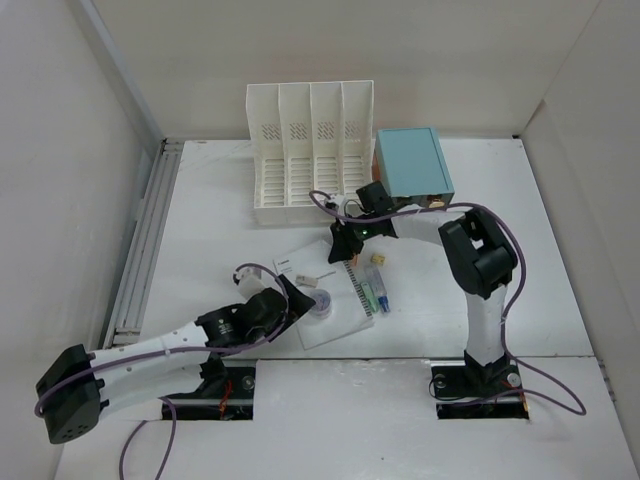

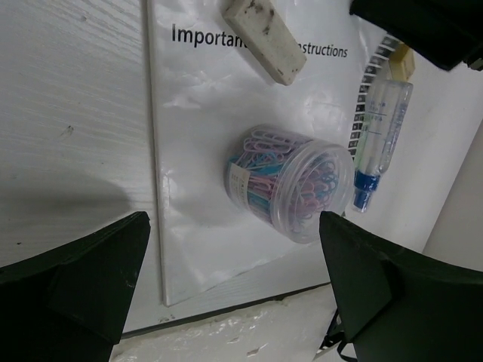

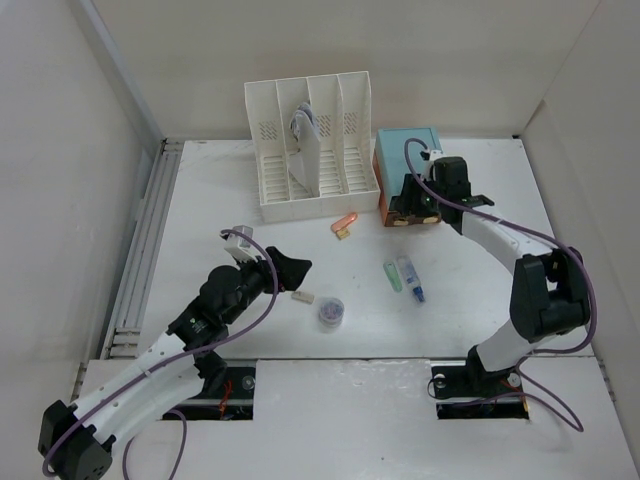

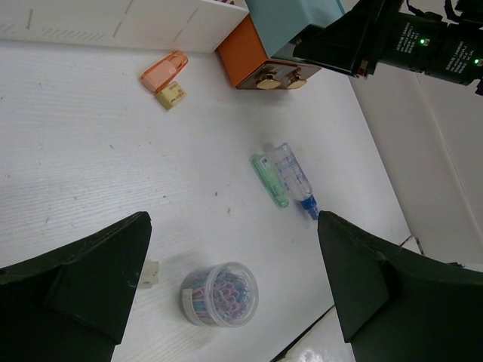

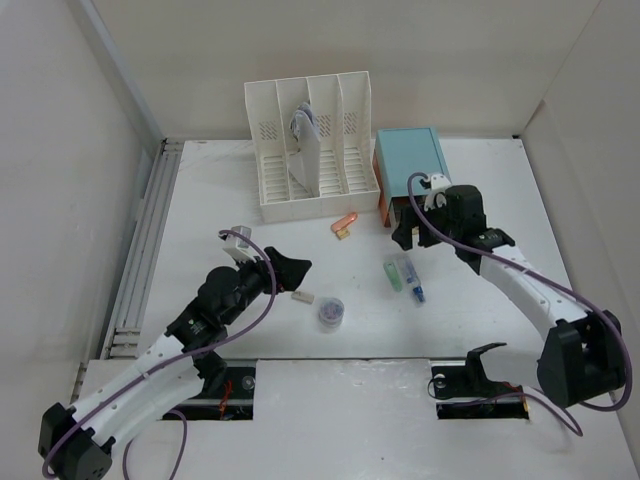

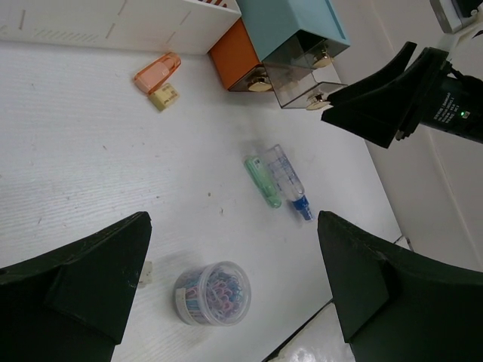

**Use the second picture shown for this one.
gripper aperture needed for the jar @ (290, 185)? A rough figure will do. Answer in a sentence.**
Edge to edge, the jar @ (290, 185) spans 0.05 meters.

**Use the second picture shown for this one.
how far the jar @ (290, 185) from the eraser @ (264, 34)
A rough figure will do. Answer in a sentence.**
The jar @ (290, 185) and the eraser @ (264, 34) are 0.08 meters apart.

